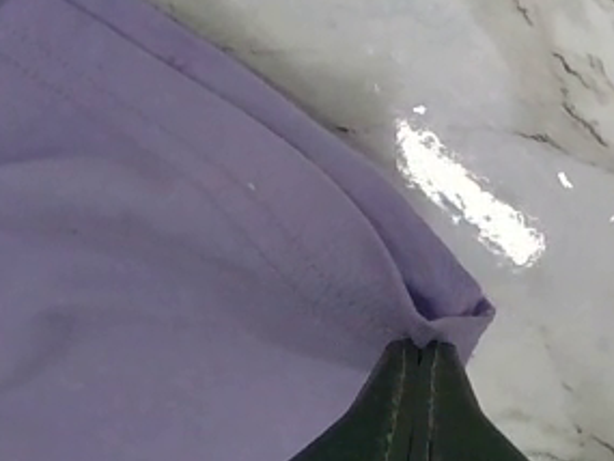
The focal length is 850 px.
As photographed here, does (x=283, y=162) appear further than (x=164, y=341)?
No

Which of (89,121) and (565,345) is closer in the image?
(89,121)

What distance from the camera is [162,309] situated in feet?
0.752

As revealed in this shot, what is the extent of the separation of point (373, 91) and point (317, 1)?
27 mm

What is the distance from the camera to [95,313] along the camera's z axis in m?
0.230

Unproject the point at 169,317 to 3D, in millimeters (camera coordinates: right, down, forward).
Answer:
(-35, 23, 230)

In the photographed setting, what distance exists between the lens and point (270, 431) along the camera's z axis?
241mm

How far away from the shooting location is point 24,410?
0.777 ft

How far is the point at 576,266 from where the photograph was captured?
235mm

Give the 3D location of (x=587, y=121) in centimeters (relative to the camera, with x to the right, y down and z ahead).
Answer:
(7.7, -3.0, 22.5)

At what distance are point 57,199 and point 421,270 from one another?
0.090 metres

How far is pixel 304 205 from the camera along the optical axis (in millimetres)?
211

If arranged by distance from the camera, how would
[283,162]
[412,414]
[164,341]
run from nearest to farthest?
[412,414] < [283,162] < [164,341]

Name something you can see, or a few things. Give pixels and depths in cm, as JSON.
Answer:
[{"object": "shirt", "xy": [87, 266], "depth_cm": 22.5}]

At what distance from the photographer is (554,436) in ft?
0.814

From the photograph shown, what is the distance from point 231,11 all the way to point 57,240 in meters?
0.071

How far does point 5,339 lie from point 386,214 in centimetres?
10.3

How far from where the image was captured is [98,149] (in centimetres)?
21.8
